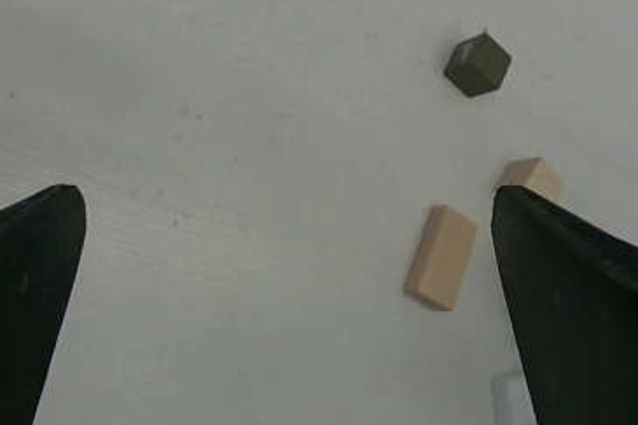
Scanning the camera image from right to left, does the dark grey-brown cube at <476, 70> show up later than the gripper? no
If the dark grey-brown cube at <476, 70> were pushed directly away from the centre of the photo, which way would it move in the image, left or right? right
